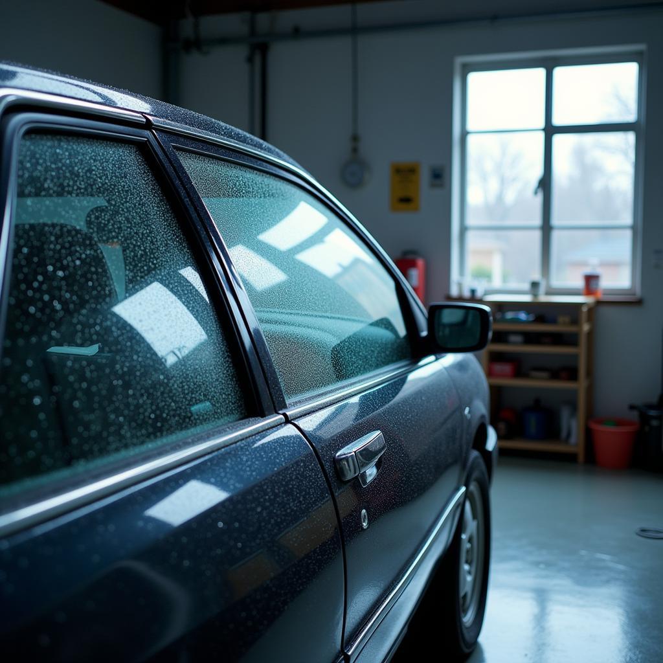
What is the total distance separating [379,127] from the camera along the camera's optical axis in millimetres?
5953

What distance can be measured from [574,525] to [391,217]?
2.97m

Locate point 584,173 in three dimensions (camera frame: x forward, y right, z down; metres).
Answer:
(5.73, 1.93, -1.21)

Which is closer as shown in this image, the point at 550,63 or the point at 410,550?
the point at 410,550

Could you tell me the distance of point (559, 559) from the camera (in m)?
3.34

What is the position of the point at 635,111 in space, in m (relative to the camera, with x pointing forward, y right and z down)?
(5.53, 2.24, -1.62)

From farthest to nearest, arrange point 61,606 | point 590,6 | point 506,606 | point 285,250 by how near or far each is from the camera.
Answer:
point 590,6 > point 506,606 > point 285,250 > point 61,606

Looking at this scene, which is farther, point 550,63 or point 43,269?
point 550,63

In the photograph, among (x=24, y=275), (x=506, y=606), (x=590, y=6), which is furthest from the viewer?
(x=590, y=6)

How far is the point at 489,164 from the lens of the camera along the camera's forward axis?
5949 mm

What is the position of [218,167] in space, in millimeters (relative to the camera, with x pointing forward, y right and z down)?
(1174, -177, -257)

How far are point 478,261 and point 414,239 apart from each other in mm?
553

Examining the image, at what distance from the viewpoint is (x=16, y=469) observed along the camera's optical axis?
0.63 meters

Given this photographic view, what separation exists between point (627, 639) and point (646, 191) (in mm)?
3716

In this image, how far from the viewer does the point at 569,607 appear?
2.84 metres

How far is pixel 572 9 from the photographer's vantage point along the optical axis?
212 inches

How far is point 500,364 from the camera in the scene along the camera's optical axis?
17.8 ft

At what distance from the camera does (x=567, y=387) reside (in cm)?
520

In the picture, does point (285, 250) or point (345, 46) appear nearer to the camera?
point (285, 250)

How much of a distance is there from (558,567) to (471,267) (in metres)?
3.20

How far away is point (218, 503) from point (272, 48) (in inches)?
233

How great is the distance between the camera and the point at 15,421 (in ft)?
2.13

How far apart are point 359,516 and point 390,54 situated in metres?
5.34
